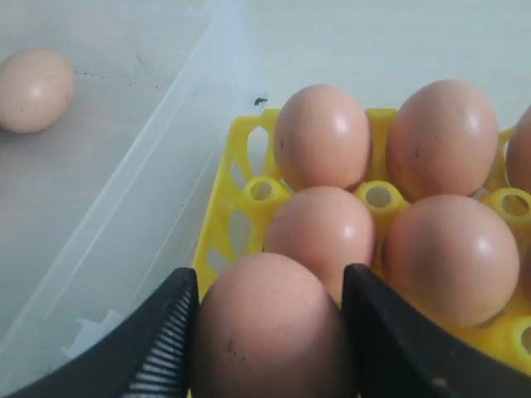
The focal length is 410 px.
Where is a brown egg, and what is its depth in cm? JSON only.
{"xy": [323, 141], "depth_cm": 15.5}
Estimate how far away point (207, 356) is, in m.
0.095
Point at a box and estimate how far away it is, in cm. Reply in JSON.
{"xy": [163, 111], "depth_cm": 16.9}
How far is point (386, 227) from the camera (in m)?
0.146
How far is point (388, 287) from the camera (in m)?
0.100
